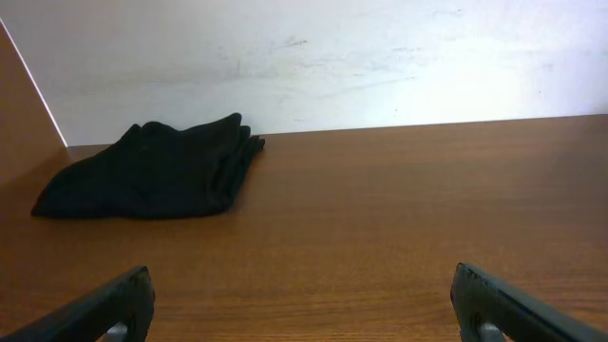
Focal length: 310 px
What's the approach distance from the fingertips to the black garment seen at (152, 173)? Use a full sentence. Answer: Moving straight along its axis, the tool tip reaches the level of the black garment seen at (152, 173) after 0.347 m.
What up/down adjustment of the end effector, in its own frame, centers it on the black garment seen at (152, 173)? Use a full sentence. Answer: In gripper coordinates, the vertical correction needed to align with the black garment seen at (152, 173) is 0.136 m down.
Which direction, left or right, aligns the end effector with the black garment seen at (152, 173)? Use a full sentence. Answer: From the hand's current position, the black garment seen at (152, 173) is to the left.
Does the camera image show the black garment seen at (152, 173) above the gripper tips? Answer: Yes.
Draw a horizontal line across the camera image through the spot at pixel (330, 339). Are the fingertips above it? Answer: Yes.
